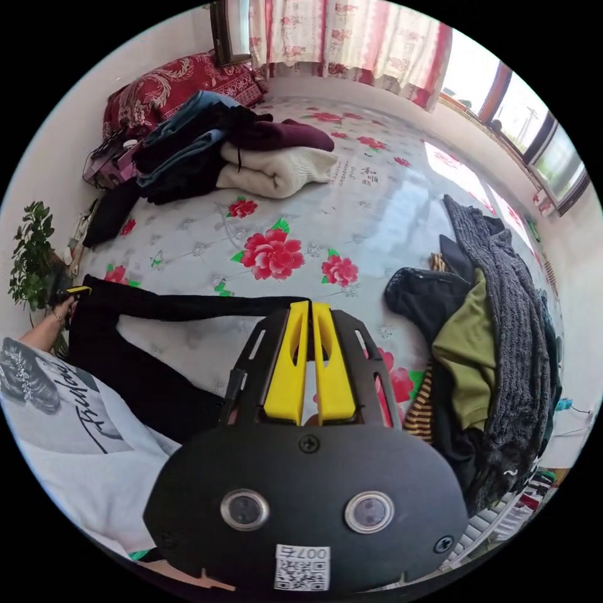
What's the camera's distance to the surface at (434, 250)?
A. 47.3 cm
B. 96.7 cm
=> A
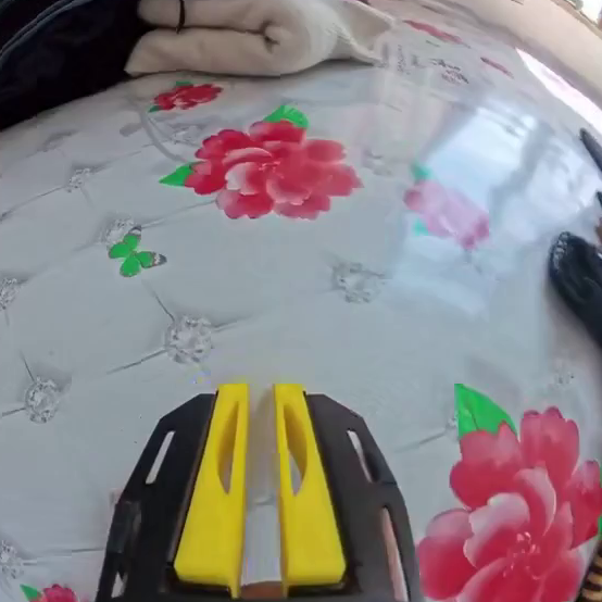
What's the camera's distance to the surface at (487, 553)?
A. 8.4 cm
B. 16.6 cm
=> B
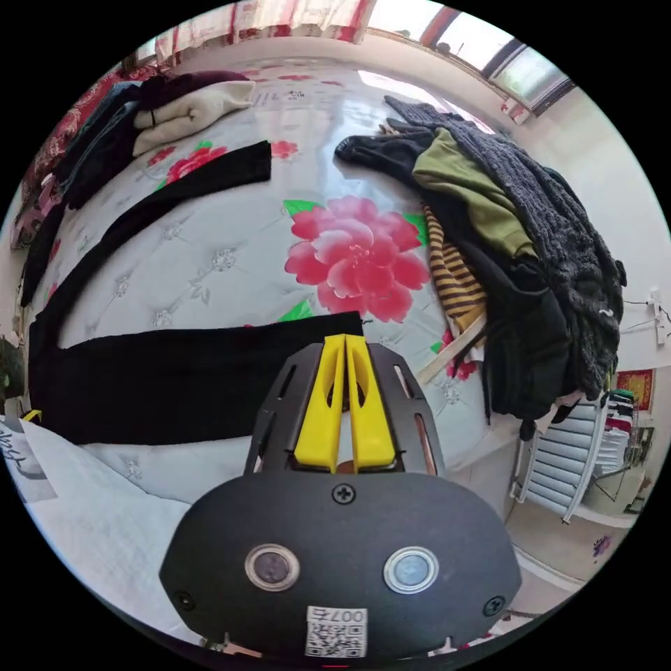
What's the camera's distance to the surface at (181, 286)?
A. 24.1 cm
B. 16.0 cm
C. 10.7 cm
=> A
